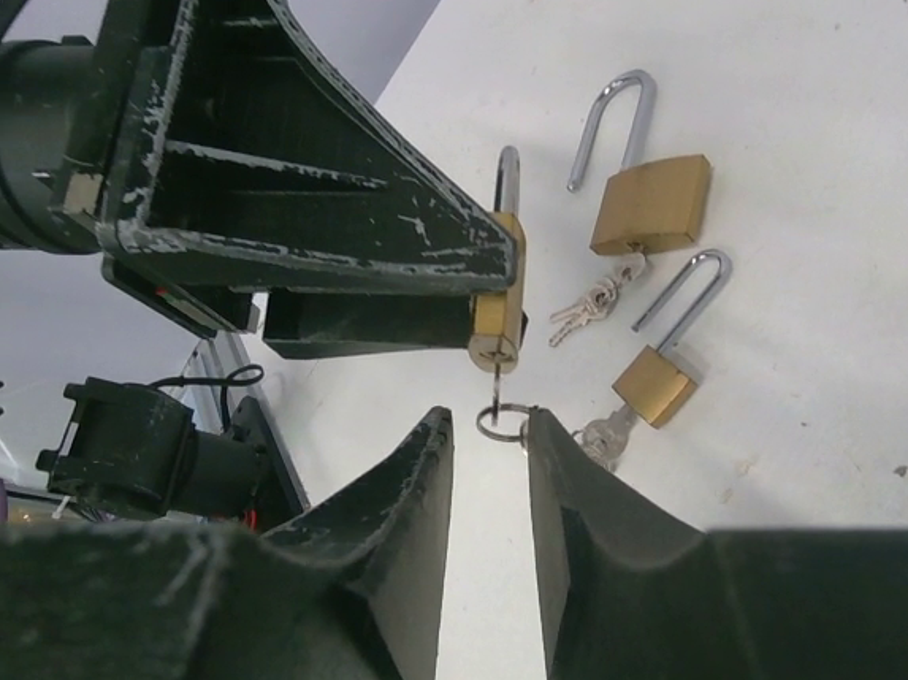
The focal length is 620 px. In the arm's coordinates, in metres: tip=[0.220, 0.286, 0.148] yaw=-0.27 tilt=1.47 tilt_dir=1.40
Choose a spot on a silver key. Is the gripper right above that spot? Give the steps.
Silver key: at (606, 435)
Where the gripper would land: (731, 530)
Gap right in the image ≈ -0.046 m
Gap up in the image ≈ 0.049 m
Image right, in the arm's axes = (cos(yaw), sin(yaw)) = (cos(-0.27), sin(-0.27)) = (0.964, -0.267)
Image up, in the arm's axes = (-sin(yaw), cos(yaw)) = (0.267, 0.964)
Move = gap right × image right + gap up × image up = -0.046 × (0.964, -0.267) + 0.049 × (0.267, 0.964) = (-0.031, 0.060) m
Target = tip + move = (0.220, 0.286) + (-0.031, 0.060) = (0.189, 0.346) m
Distance to move = √((-0.031)² + 0.060²) = 0.068 m
Lined up (within 0.02 m)? 0.068 ≥ 0.02, so no
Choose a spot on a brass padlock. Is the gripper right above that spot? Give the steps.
Brass padlock: at (655, 387)
Where the gripper would land: (731, 530)
Gap right in the image ≈ -0.017 m
Gap up in the image ≈ 0.061 m
Image right, in the arm's axes = (cos(yaw), sin(yaw)) = (cos(-0.27), sin(-0.27)) = (0.964, -0.267)
Image up, in the arm's axes = (-sin(yaw), cos(yaw)) = (0.267, 0.964)
Move = gap right × image right + gap up × image up = -0.017 × (0.964, -0.267) + 0.061 × (0.267, 0.964) = (0.000, 0.063) m
Target = tip + move = (0.220, 0.286) + (0.000, 0.063) = (0.220, 0.349) m
Distance to move = √(0.000² + 0.063²) = 0.063 m
Lined up (within 0.02 m)? 0.063 ≥ 0.02, so no
